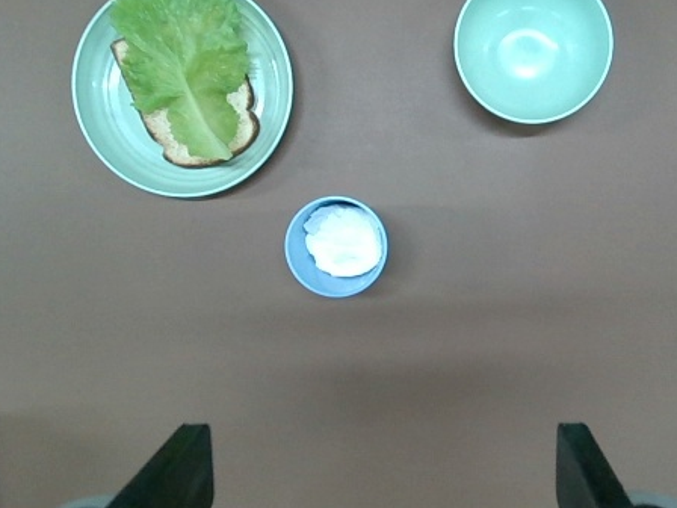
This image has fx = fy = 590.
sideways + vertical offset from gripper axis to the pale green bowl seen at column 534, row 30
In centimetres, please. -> It's 11.1cm right and 19.7cm up.
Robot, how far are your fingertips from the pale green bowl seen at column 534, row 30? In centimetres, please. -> 44.9cm away.
